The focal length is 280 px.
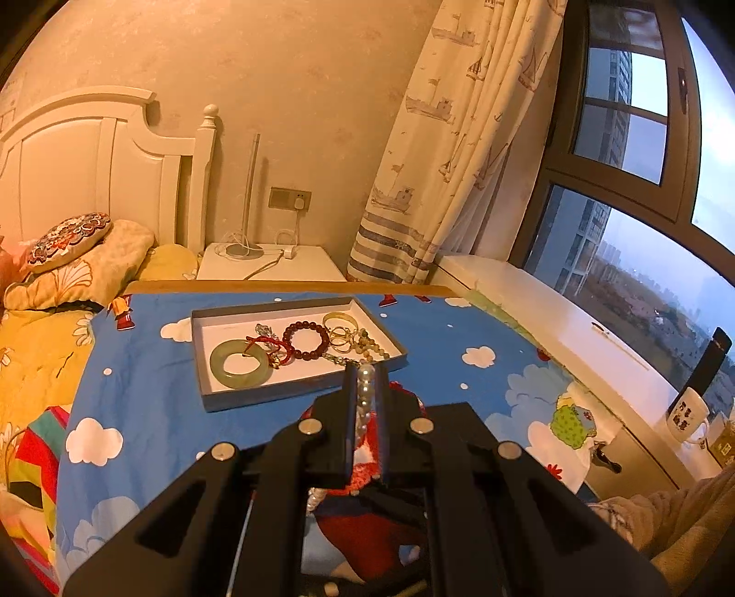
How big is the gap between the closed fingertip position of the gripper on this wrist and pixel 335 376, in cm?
22.6

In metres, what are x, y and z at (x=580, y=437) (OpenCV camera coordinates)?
(0.372, 0.235, 0.345)

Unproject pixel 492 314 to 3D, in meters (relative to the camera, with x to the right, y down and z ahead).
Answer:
(0.320, 0.031, 0.669)

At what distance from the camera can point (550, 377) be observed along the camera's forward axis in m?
0.486

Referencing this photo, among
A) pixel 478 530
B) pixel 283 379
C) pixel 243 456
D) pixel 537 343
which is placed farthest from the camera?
pixel 537 343

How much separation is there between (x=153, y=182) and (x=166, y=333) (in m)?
0.844

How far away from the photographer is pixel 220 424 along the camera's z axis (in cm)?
26.2

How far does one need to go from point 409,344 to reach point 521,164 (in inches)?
32.88

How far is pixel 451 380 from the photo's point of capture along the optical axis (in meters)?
0.429

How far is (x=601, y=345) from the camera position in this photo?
560 mm

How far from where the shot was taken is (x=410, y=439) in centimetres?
7.2

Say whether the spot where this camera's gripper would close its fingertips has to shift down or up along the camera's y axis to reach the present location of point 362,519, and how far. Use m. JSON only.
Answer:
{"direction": "down", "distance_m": 0.170}

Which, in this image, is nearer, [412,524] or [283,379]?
[412,524]

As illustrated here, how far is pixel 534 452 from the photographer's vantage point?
0.313 m

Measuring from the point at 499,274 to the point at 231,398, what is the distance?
82.1 cm

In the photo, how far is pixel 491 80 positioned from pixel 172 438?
3.390 ft

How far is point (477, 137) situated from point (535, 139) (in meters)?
0.405

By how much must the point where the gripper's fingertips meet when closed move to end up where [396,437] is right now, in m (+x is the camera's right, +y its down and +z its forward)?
(0.009, 0.003, -0.057)

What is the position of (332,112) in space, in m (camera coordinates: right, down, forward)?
(-0.140, -0.786, 0.975)

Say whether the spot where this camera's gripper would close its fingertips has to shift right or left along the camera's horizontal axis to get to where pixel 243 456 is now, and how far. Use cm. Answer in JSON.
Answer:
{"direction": "left", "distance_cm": 3.4}

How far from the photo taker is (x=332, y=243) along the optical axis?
4.242 feet

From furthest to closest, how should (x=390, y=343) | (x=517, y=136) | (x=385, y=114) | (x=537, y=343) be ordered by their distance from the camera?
(x=385, y=114), (x=517, y=136), (x=537, y=343), (x=390, y=343)

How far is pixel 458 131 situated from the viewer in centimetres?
76.9

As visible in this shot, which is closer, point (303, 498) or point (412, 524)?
point (303, 498)

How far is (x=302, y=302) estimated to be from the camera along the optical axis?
0.477 meters

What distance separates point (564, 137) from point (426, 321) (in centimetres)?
93.4

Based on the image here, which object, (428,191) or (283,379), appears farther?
(428,191)
